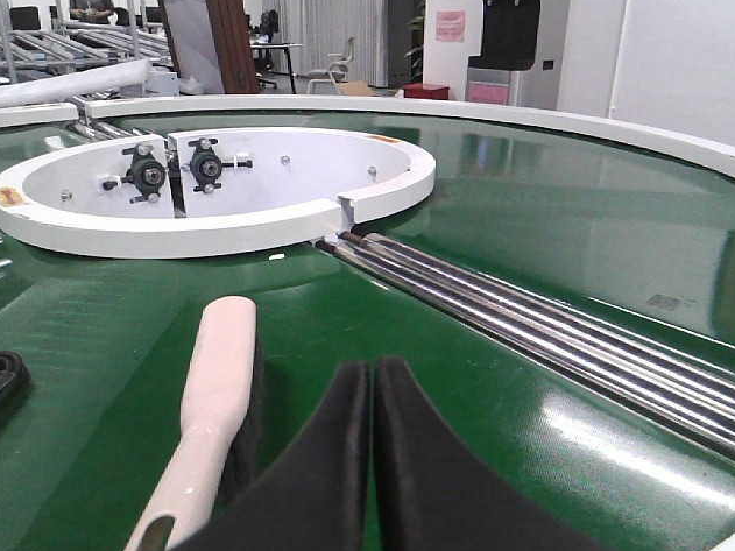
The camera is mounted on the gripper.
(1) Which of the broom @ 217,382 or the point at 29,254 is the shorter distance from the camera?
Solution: the broom @ 217,382
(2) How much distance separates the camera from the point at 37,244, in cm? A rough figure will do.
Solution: 65 cm
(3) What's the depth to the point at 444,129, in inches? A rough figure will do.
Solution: 54 in
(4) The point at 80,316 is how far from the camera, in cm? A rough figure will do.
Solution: 52 cm
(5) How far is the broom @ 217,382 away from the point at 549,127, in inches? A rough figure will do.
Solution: 49 in
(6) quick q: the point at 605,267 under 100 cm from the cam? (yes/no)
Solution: yes
